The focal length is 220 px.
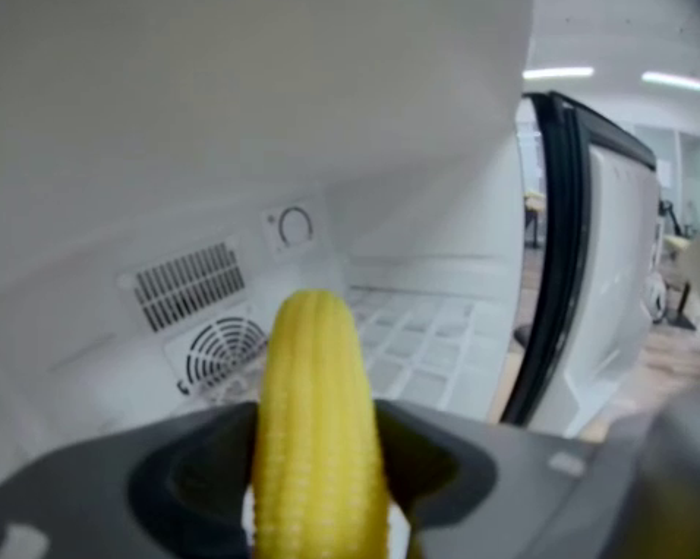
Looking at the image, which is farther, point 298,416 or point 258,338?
point 258,338

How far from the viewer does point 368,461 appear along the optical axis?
0.227ft

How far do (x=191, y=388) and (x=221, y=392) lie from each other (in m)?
0.027

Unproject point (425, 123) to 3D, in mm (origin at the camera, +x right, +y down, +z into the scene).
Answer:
(43, -84, 107)

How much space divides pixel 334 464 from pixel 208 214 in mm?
181

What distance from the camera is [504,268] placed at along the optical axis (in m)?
0.184

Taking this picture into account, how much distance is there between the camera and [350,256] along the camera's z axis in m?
0.267

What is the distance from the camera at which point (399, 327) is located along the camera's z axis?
19.2 cm

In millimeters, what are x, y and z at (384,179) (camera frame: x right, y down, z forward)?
(35, -98, 209)

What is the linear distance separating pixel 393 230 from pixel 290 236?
10.6cm

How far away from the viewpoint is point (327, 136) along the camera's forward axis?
0.100m

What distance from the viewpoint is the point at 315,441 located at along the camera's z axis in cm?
6.8

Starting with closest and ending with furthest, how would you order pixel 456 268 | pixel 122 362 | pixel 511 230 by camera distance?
pixel 122 362, pixel 511 230, pixel 456 268

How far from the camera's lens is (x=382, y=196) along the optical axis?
0.717 ft

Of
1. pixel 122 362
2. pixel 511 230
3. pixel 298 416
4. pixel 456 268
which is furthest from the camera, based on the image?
pixel 456 268

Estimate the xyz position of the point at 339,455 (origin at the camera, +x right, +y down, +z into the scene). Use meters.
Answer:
(-0.002, 0.063, 0.066)

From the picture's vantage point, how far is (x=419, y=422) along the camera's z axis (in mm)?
68

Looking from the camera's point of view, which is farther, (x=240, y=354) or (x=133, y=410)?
(x=240, y=354)

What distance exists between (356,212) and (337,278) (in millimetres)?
87

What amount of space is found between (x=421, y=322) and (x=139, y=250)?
0.226 meters

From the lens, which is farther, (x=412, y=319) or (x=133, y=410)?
(x=412, y=319)

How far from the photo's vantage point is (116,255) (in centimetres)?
9.5

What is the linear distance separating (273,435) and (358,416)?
0.035 m
